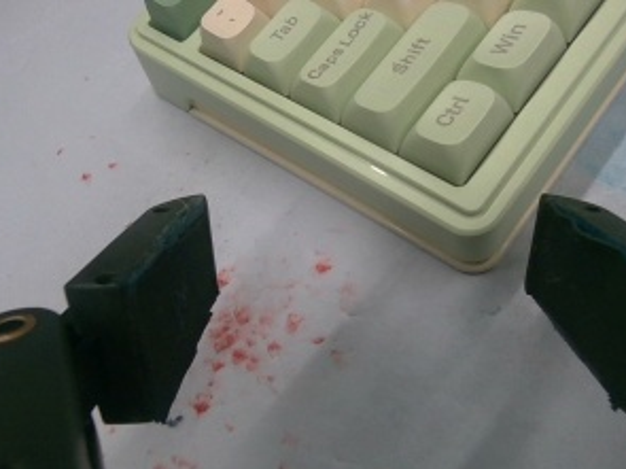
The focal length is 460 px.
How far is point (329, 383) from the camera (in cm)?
11.7
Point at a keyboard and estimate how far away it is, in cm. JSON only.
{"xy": [425, 102], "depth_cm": 11.1}
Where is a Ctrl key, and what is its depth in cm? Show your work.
Pixel: (465, 122)
Endpoints: (427, 171), (488, 88)
Size in the image = √((488 − 427)² + (171 − 88)²) = 103 px
True size ≈ 2.3 cm
Distance = focal length × true size ÷ size in the image = 460 × 2.3 ÷ 103 = 10.3 cm
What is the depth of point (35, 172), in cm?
18.7
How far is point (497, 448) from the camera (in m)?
0.101
